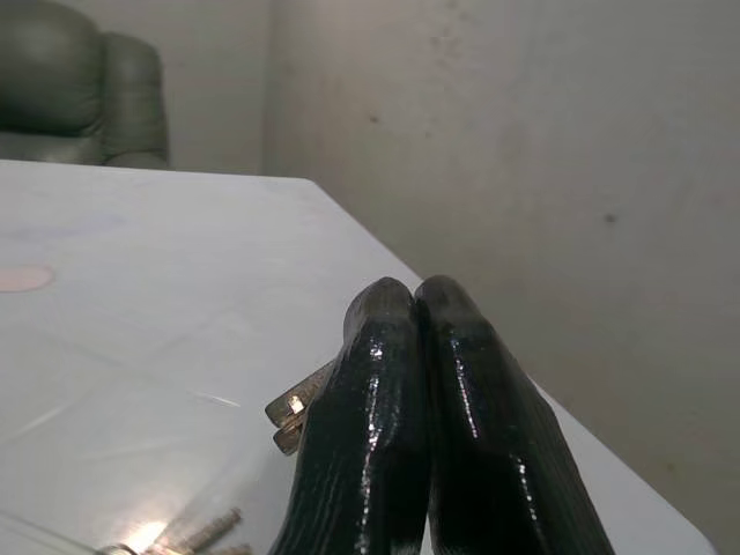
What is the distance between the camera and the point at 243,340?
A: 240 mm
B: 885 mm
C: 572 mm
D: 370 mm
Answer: D: 370 mm
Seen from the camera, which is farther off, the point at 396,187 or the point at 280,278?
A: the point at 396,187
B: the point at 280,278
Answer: A: the point at 396,187
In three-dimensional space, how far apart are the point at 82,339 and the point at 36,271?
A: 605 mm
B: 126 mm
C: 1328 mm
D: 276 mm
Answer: B: 126 mm
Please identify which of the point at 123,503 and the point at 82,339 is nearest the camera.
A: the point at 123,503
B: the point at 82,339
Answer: A: the point at 123,503
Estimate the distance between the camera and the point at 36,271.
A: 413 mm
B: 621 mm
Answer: A: 413 mm
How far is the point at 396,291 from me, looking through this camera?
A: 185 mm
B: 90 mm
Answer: B: 90 mm
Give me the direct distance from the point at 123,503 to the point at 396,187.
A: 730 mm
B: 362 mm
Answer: A: 730 mm
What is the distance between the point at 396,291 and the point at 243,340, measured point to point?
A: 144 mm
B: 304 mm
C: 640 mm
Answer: B: 304 mm
